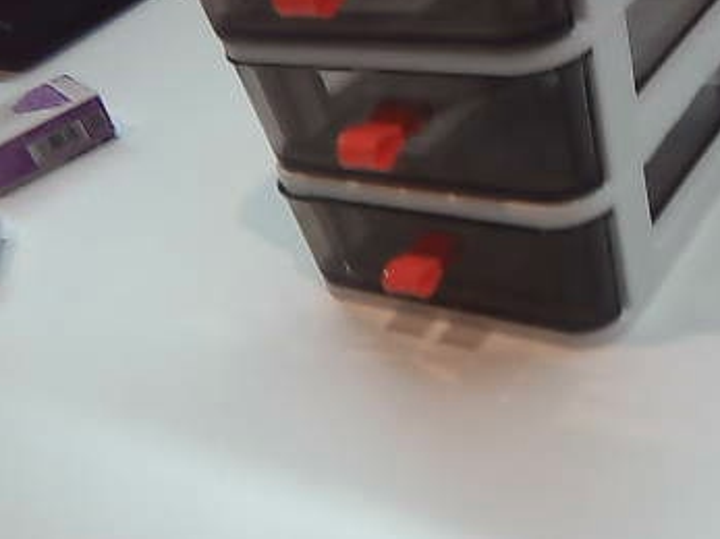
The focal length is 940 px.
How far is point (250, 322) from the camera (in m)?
0.37
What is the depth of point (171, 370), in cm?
36.3
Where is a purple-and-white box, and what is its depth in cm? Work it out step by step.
Pixel: (34, 131)
Opposite edges: (16, 99), (51, 170)
Apparent size = sqrt((51 - 16)^2 + (170 - 99)^2) = 79 px
Real size ≈ 4.6 cm
Distance from the camera = focal length * real size / apparent size = 940 * 4.6 / 79 = 54.7 cm
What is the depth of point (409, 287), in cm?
31.7
